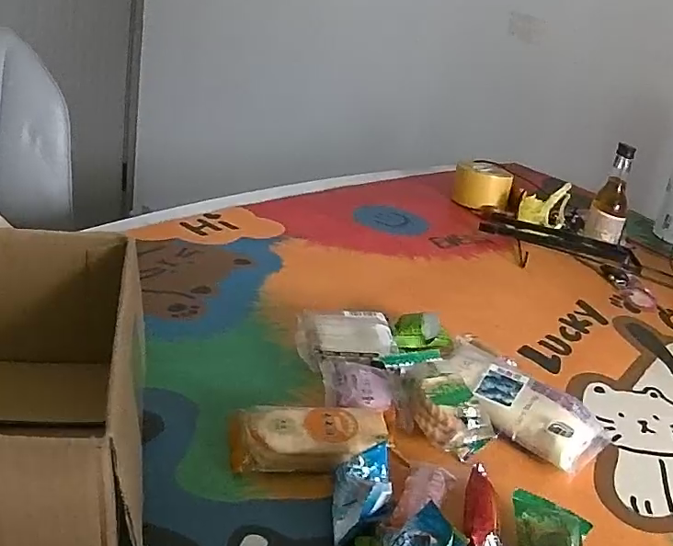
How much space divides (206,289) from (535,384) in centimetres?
28.9

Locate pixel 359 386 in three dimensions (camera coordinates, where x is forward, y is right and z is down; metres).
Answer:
(0.448, 0.015, 0.074)

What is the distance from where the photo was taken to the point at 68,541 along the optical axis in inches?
10.18

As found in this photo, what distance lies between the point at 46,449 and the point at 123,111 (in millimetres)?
2203

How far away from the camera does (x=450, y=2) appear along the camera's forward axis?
1362mm

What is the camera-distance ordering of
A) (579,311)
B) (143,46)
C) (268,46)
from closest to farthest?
(579,311)
(268,46)
(143,46)

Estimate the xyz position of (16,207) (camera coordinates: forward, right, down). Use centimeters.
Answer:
(112.5, -56.1, -13.4)

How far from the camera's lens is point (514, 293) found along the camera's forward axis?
70.0 cm

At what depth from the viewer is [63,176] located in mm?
1137

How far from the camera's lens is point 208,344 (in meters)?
0.51

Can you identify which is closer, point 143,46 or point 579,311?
point 579,311

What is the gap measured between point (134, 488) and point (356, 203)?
0.61 metres

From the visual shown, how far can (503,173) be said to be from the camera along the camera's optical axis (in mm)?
953

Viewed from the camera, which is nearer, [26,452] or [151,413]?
[26,452]

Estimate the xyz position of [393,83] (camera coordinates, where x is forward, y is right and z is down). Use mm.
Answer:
(1516, 133, -433)

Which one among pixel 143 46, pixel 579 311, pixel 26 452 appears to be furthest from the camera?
pixel 143 46

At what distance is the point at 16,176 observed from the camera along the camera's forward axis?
1.11 metres

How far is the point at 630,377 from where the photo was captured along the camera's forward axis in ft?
1.92

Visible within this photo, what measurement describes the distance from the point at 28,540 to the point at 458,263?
56.9 centimetres

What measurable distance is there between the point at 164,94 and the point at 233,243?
161.0 centimetres

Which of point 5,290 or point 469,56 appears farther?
point 469,56

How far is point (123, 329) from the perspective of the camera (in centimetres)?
32.5

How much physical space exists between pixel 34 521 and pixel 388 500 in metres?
0.18
